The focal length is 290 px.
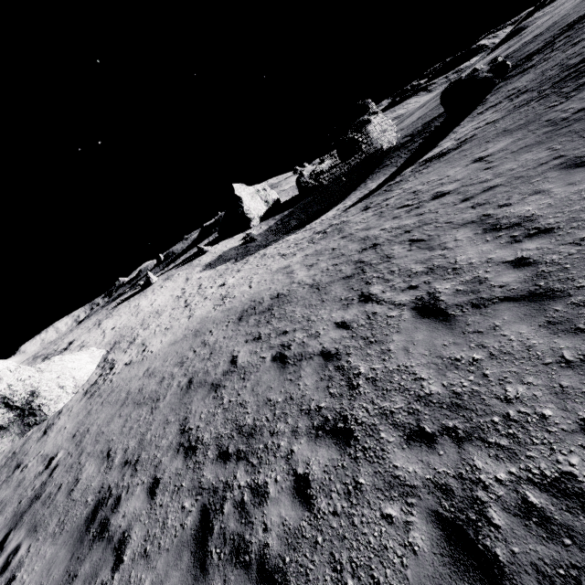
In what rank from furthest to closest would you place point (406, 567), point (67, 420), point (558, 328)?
1. point (67, 420)
2. point (558, 328)
3. point (406, 567)

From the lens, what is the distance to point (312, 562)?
365 cm

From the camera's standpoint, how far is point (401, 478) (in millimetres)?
3846

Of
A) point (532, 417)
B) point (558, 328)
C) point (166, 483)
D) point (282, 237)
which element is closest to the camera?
point (532, 417)

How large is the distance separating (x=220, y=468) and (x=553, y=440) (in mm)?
5496

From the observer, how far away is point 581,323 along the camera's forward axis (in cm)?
410

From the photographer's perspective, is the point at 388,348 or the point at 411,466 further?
the point at 388,348

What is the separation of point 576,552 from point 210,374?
358 inches

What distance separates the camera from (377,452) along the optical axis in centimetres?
432

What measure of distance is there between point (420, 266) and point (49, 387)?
62.1 ft

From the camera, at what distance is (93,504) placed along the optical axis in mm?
7438

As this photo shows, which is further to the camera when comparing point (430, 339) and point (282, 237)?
point (282, 237)

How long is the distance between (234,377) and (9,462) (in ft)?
40.0

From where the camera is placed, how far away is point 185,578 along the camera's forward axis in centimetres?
447

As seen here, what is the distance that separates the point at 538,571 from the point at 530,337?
2.91m

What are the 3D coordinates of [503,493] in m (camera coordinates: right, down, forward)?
(2.26, 2.15, 3.14)

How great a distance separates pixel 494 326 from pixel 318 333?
4.29 metres

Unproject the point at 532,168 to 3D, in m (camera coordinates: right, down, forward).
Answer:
(7.22, -3.73, 8.80)

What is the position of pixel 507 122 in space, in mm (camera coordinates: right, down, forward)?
(11373, -8958, 15453)

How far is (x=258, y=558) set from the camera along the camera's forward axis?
13.4 ft

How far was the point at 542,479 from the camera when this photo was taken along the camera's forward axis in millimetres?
3045

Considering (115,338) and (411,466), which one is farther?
(115,338)

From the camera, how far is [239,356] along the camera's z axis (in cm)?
988
